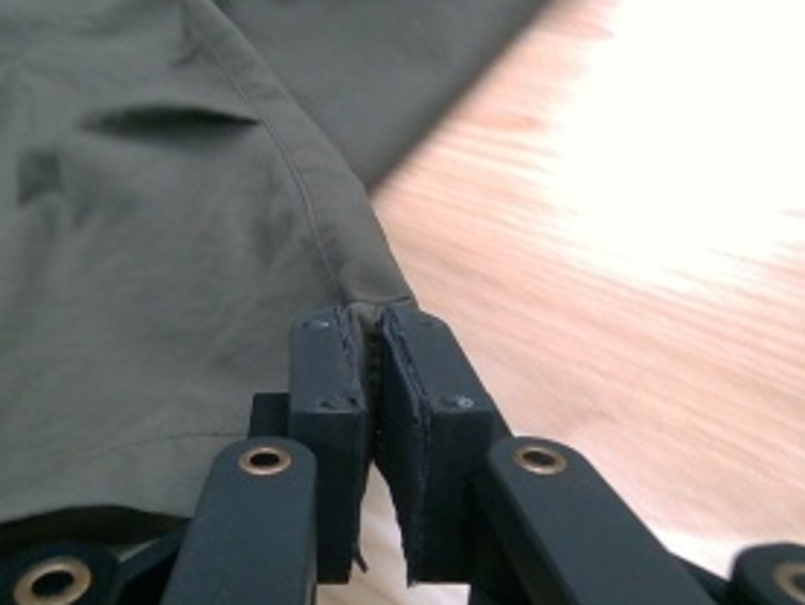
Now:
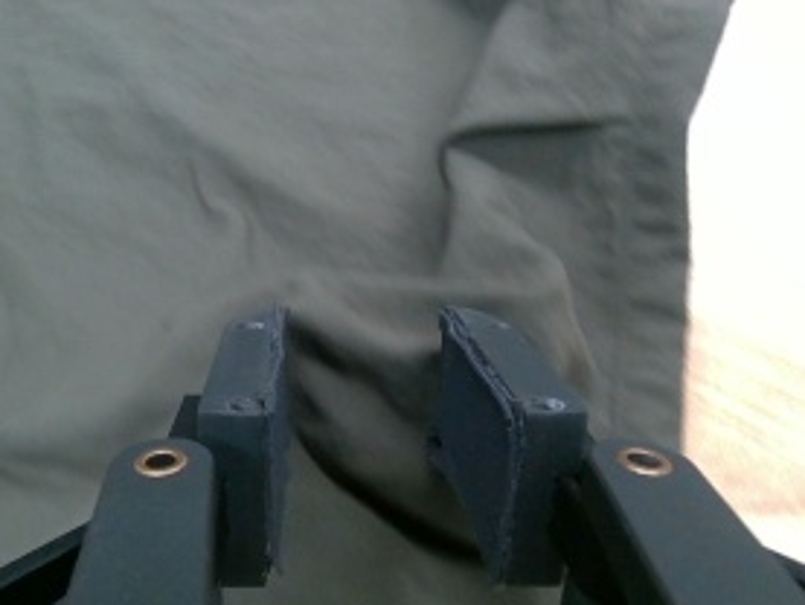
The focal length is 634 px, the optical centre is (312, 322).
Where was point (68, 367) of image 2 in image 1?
[130, 439]
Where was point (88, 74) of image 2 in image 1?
[118, 160]
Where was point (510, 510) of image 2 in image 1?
on the gripper
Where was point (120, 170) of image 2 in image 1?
[158, 250]
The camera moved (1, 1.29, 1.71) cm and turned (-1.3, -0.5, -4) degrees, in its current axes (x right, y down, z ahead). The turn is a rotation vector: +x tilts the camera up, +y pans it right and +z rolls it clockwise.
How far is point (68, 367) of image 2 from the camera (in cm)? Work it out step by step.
Match in image 1: (130, 439)
Lens distortion: small
Without the rotation = (130, 439) rotated by (1.3, 0.5, 4) degrees = (129, 411)
Shift in x = 129 - 68 = 61 px
Pixels from centre = 129 - 312 = -183 px
Depth = (focal length * move right - pixels from centre * move ahead) / shift = (634 * 1 - (-183) * 1.71) / 61 = (634 - (-312.93)) / 61 = 946.93 / 61 = 15.5 cm
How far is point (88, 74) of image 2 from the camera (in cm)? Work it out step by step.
Match in image 1: (118, 160)
Lens distortion: small
Without the rotation = (118, 160) rotated by (1.3, 0.5, 4) degrees = (135, 132)
Shift in y = 132 - 74 = 58 px
Pixels from centre = 132 - 322 = -190 px
Depth = (focal length * move down - pixels from centre * move ahead) / shift = (634 * 1.29 - (-190) * 1.71) / 58 = (817.86 - (-324.9)) / 58 = 1142.76 / 58 = 19.7 cm
